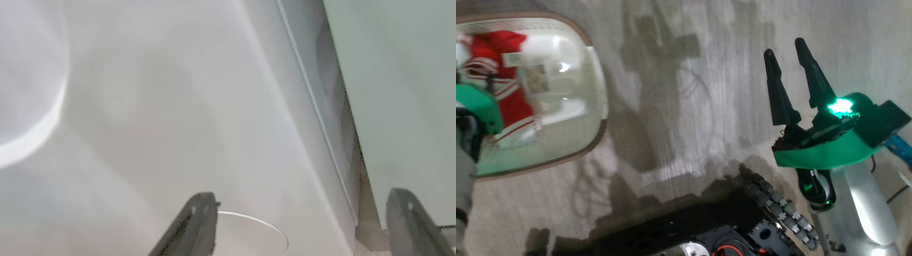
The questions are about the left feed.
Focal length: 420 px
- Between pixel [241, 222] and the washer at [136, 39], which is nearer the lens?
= washer at [136, 39]
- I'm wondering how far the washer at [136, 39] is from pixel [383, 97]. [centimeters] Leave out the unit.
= 14.3
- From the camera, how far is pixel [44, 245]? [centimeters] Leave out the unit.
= 50.9
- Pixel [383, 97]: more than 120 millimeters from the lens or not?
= yes
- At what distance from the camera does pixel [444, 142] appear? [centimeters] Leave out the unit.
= 25.7
